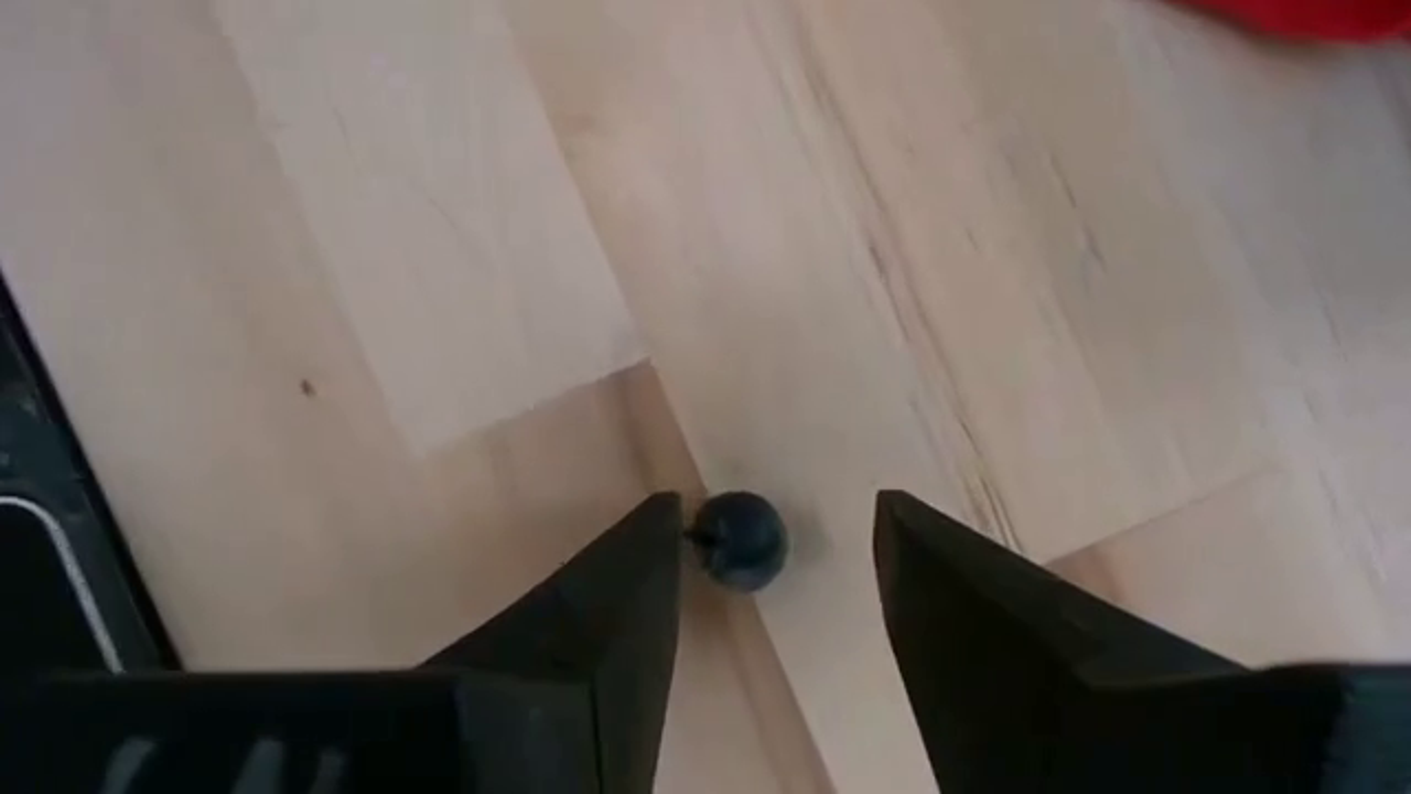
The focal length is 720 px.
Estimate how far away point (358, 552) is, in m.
0.116
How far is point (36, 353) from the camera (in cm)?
11.6
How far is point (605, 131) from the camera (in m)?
0.113
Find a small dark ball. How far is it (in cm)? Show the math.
Position in the image: (739, 541)
Edge pixels: (721, 495), (760, 588)
Apparent span = √((760 − 721)² + (588 − 495)²) = 101 px
Real span ≈ 1.5 cm
Distance from the camera = focal length × real span / apparent span = 720 × 1.5 / 101 = 10.7 cm
